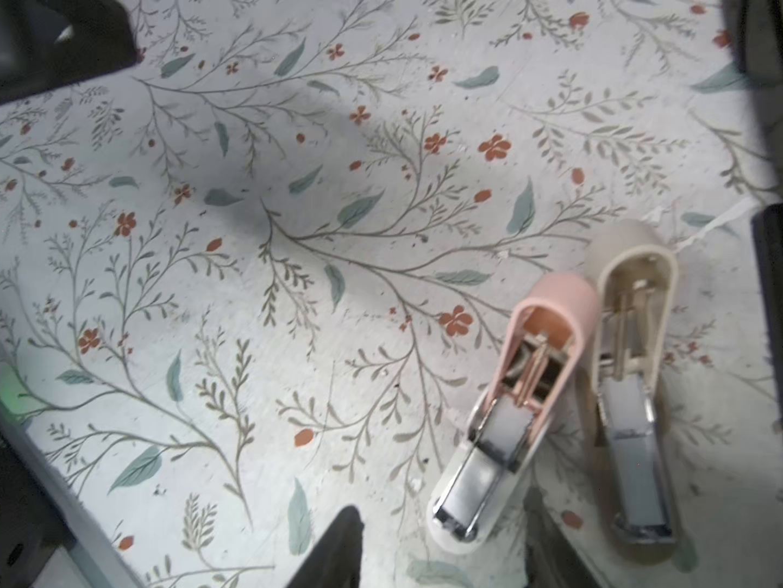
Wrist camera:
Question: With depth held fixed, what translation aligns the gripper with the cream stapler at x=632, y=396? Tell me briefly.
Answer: Correction is 7.1 centimetres right and 0.3 centimetres up.

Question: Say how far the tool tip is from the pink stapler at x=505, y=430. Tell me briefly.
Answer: 5.7 centimetres.

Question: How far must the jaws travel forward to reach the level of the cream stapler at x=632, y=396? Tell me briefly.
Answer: 4.5 centimetres ahead.

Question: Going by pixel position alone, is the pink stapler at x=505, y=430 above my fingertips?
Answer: Yes.

